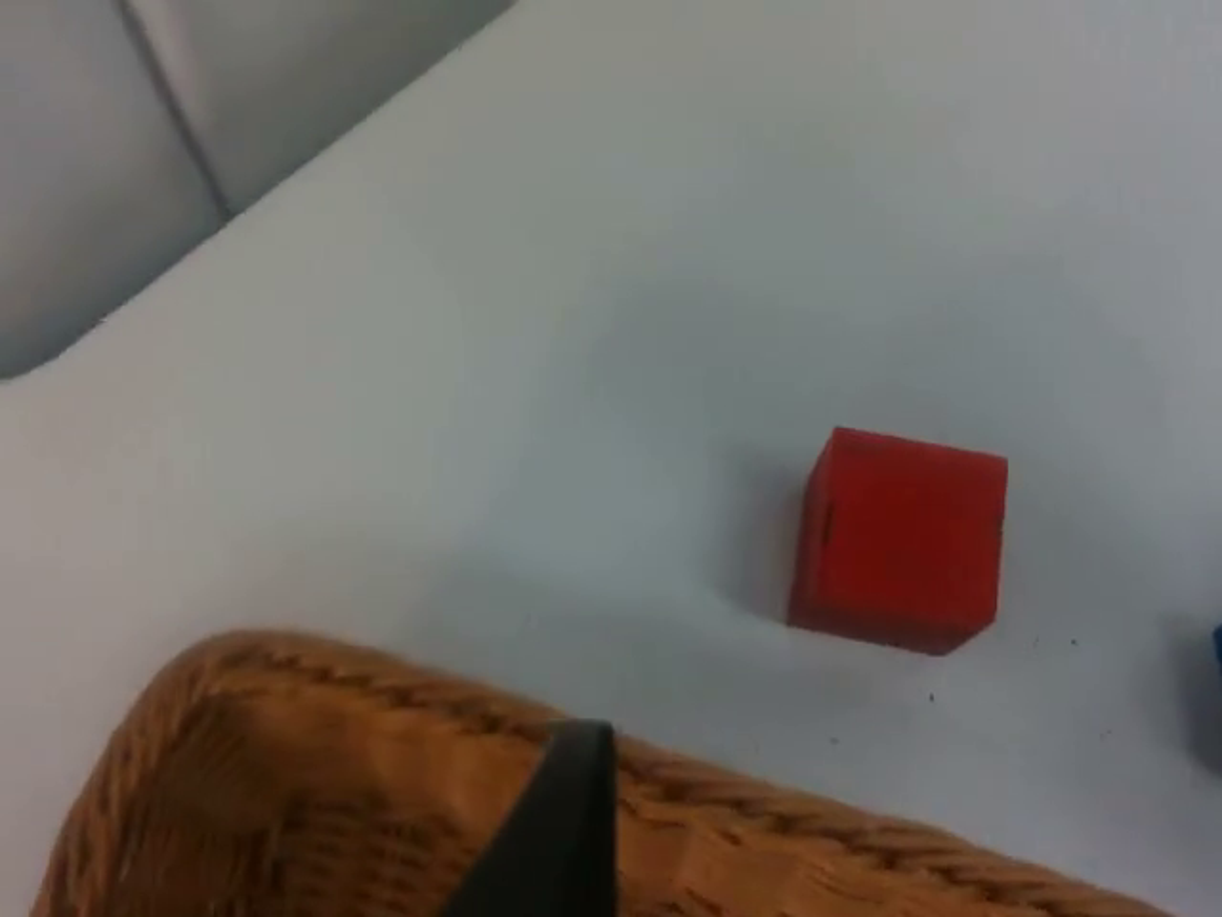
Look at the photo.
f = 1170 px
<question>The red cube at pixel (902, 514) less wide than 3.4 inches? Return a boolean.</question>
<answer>true</answer>
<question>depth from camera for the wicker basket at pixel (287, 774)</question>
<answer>Relative to the camera, the wicker basket at pixel (287, 774) sits at a depth of 32.1 centimeters.</answer>
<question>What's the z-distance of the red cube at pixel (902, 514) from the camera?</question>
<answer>The camera is separated from the red cube at pixel (902, 514) by 32.3 centimeters.</answer>
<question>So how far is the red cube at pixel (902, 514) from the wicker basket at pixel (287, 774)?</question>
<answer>distance from the red cube at pixel (902, 514) to the wicker basket at pixel (287, 774) is roughly 18.2 centimeters</answer>
